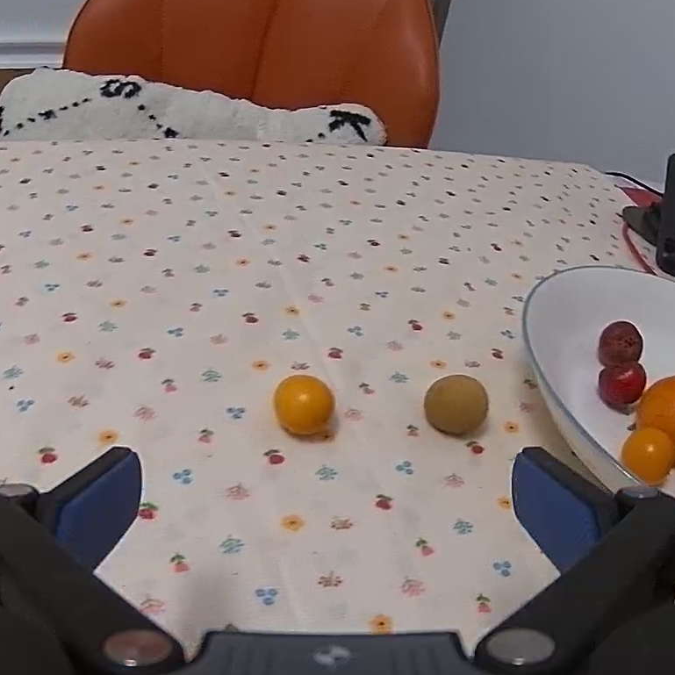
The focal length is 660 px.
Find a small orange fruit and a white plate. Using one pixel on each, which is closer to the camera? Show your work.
Small orange fruit: at (304, 402), depth: about 25.7 cm
White plate: at (567, 311), depth: about 33.7 cm
Compare the depths: 25.7 < 33.7
Closer: small orange fruit
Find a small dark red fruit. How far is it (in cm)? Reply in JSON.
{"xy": [621, 382], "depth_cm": 29.7}
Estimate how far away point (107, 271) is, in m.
0.33
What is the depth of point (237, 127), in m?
0.73
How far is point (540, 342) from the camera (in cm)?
30.1
